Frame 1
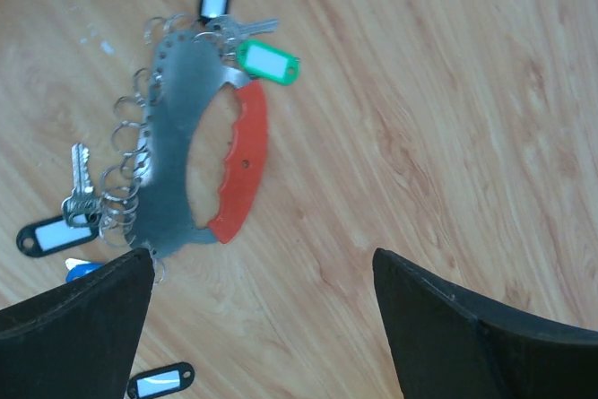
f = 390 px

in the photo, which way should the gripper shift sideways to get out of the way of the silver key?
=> right
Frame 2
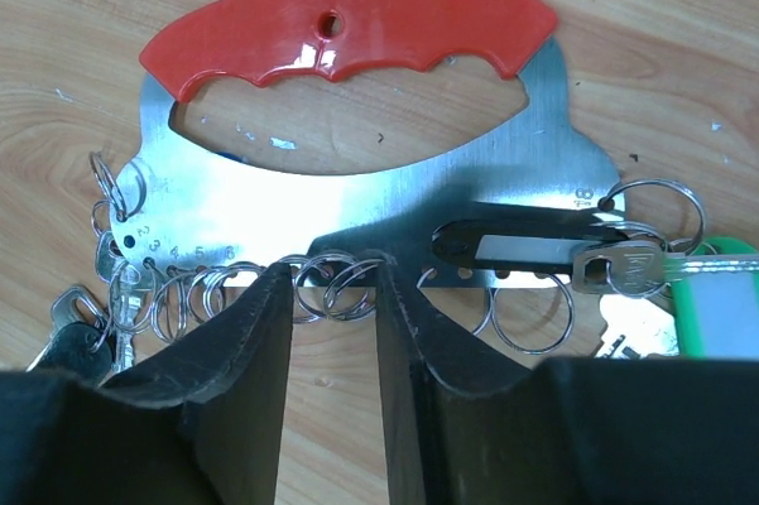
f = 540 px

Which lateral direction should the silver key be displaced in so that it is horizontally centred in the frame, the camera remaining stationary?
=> left
